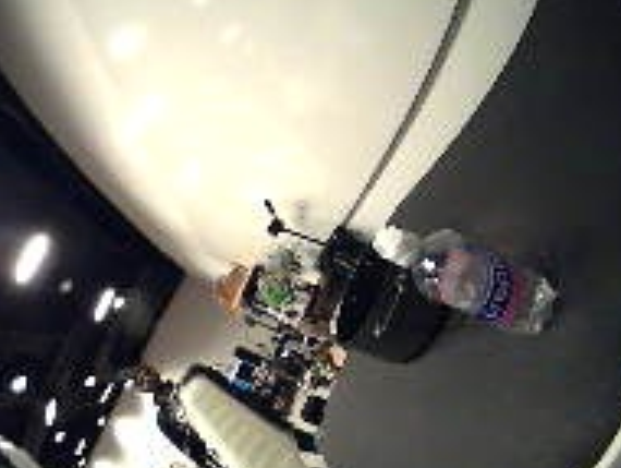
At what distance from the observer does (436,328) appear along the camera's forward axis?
45.1 cm

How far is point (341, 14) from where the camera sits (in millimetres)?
458

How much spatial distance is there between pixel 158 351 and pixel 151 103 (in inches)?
235.26

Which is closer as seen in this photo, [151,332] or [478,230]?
[478,230]

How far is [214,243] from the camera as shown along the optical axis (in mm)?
2596

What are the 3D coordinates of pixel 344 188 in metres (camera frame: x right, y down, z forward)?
(0.146, -0.187, 1.049)

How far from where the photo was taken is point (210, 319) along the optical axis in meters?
5.364

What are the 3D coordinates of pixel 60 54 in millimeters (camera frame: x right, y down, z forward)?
(-1256, -969, 684)

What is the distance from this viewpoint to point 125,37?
583 millimetres

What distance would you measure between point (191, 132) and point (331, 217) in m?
0.805

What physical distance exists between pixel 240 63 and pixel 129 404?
6.889 metres

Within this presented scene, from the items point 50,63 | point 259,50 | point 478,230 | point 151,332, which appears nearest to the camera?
point 478,230

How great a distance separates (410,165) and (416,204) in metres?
0.130

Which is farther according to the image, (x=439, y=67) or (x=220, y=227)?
(x=220, y=227)

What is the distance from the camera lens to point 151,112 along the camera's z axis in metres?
0.957

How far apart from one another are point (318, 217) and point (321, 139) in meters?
0.549

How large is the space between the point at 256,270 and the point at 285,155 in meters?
1.729

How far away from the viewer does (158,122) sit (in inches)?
39.88

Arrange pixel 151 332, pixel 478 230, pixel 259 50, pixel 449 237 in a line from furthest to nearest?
1. pixel 151 332
2. pixel 259 50
3. pixel 478 230
4. pixel 449 237

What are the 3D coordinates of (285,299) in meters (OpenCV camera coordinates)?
(-0.143, 0.411, 1.560)

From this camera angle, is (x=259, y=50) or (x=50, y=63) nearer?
(x=259, y=50)

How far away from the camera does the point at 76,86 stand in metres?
0.913

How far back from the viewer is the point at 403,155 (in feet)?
2.600
